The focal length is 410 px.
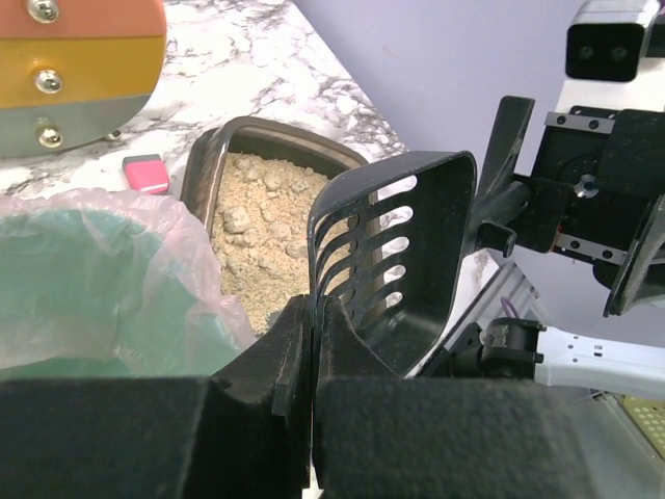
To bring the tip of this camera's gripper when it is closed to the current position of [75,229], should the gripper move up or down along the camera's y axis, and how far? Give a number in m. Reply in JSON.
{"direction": "up", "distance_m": 0.032}

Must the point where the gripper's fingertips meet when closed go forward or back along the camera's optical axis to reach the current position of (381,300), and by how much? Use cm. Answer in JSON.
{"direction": "forward", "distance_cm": 5.8}

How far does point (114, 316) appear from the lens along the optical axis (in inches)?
11.51

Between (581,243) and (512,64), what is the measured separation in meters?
0.514

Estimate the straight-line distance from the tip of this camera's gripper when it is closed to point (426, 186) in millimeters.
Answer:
81

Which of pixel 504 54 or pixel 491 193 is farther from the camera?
pixel 504 54

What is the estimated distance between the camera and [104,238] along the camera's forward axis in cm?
21.1

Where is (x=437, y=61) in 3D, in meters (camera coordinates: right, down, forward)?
(0.187, -0.352, 0.740)

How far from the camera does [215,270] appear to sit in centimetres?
20.7

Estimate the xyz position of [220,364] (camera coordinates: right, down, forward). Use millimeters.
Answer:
(-63, 60, 222)

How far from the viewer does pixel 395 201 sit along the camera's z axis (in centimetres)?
18.1

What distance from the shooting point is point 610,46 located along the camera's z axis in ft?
0.799

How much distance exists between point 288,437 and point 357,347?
0.119 feet

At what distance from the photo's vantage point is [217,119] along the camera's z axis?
0.607 m

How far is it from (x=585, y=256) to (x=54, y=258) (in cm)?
32.8

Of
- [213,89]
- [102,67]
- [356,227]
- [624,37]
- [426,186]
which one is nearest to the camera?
[356,227]

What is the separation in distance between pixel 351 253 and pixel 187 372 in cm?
15.2

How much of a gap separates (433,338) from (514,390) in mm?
182

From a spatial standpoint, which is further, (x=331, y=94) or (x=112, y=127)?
(x=331, y=94)

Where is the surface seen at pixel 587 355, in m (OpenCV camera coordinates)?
(0.304, 0.121, 0.487)

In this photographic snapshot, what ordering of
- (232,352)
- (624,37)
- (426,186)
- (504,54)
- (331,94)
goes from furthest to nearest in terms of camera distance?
(331,94), (504,54), (624,37), (232,352), (426,186)

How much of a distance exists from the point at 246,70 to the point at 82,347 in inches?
21.76

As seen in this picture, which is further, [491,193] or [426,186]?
[491,193]

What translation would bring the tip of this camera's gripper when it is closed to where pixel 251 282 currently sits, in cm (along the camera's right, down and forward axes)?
(-9.7, 1.5, 35.6)

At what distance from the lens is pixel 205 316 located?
21.0cm

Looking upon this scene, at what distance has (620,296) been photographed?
0.198m

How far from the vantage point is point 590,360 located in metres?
0.482
